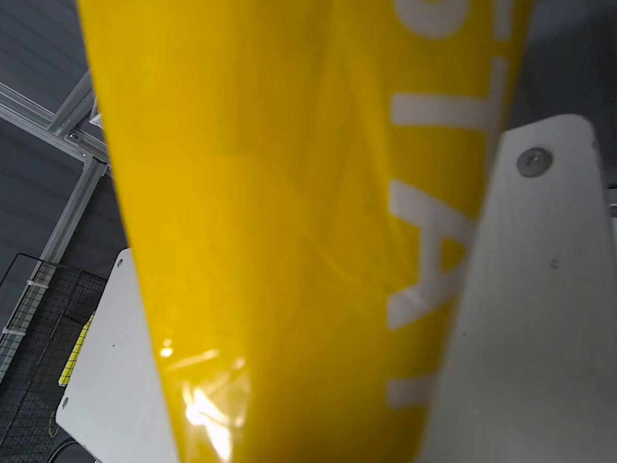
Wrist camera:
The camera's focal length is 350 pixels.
The distance between the lens and the spot at (x=609, y=313) is 12 centimetres.
The spot at (x=46, y=248) has a depth from the camera of 69 centimetres.
The distance between the lens and the spot at (x=233, y=418) is 6 centimetres.
The z-distance from the camera to the spot at (x=75, y=222) is 73 centimetres.
The scene depth at the spot at (x=39, y=102) is 67 centimetres.
